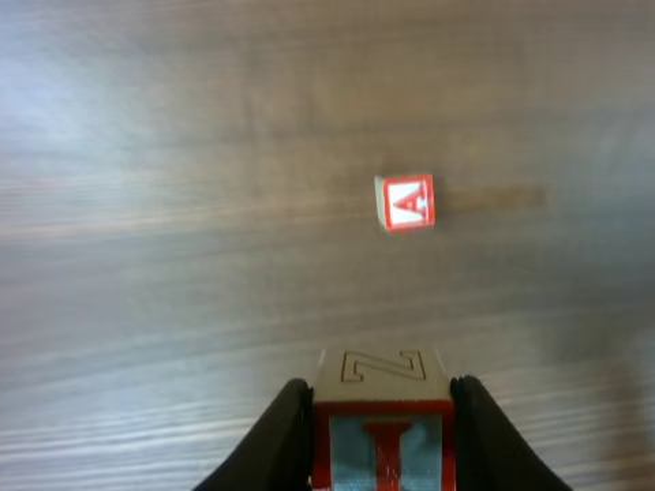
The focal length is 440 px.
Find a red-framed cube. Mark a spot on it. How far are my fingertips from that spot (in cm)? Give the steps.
Where the fingertips would meet: pixel (379, 403), depth: about 9.5 cm
Red-framed cube: pixel (384, 409), depth: about 8.0 cm
Ahead = object depth - fingertip depth = 8.0 - 9.5 = -1.5 cm
Right of the fingertips: about 0.1 cm
Down from the fingertips: about -0.4 cm
Total distance = sqrt(ahead^2 + right^2 + down^2) = sqrt((-1.5)^2 + 0.1^2 + (-0.4)^2) = 1.6 cm
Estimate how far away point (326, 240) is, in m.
0.288
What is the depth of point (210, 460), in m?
0.310
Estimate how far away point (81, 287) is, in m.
0.271
